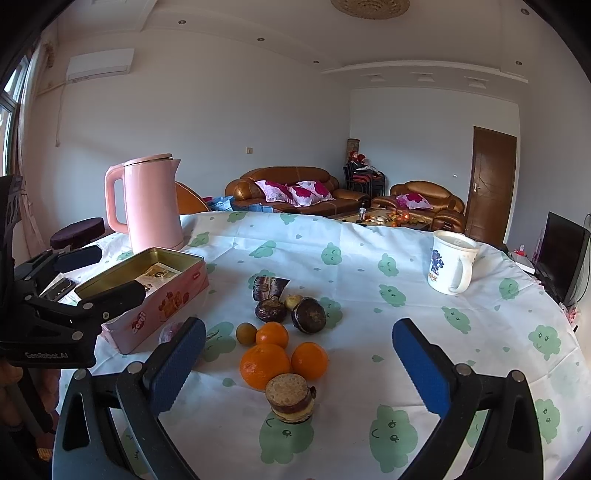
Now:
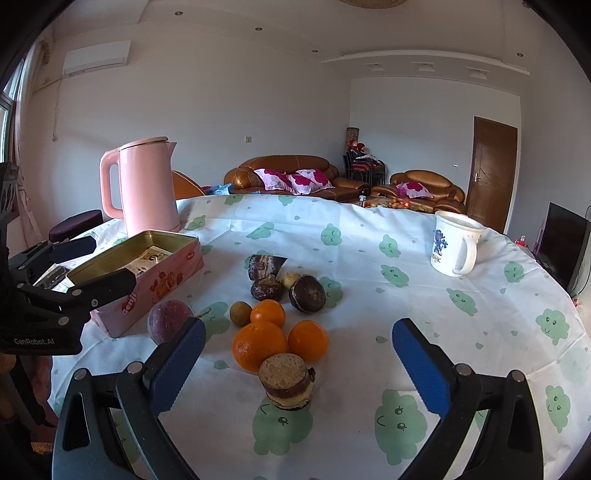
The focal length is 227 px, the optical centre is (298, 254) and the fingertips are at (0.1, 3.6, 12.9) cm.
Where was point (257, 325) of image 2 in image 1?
[263, 346]
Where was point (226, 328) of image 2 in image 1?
[233, 347]
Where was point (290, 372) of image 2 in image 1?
[293, 390]
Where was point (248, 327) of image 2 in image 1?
[254, 349]
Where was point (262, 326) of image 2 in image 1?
[268, 348]
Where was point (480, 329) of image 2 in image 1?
[472, 347]
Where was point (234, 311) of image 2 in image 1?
[240, 332]
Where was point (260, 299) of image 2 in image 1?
[264, 321]
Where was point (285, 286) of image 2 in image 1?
[288, 307]
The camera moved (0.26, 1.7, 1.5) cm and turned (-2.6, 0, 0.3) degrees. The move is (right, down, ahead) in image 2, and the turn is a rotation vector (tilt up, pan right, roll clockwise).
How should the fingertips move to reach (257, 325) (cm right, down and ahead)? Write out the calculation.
Match in image 1: (263, 346)
Lens distortion: too large to triangulate
Depth by eye ≈ 18.7 cm
Right of the camera ≈ -3.5 cm
Down from the camera ≈ 6.1 cm
From the fingertips = (right, down, depth) - fingertips = (-3.5, 6.1, 18.7) - (0.1, 3.6, 12.9) = (-3.6, 2.5, 5.8) cm
Would the fingertips close on that exact spot? no
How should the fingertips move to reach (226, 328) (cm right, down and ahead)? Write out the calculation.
Match in image 1: (233, 347)
Lens distortion: small
Without the rotation = (233, 347) rotated by (2.6, 0, -0.3) degrees = (235, 336)
Shift in x = 235 - 226 = 9 px, too small to triangulate
Depth by eye ≈ 22.5 cm
Right of the camera ≈ -7.7 cm
Down from the camera ≈ 7.9 cm
From the fingertips = (right, down, depth) - fingertips = (-7.7, 7.9, 22.5) - (0.1, 3.6, 12.9) = (-7.8, 4.3, 9.6) cm
Would the fingertips close on that exact spot? no
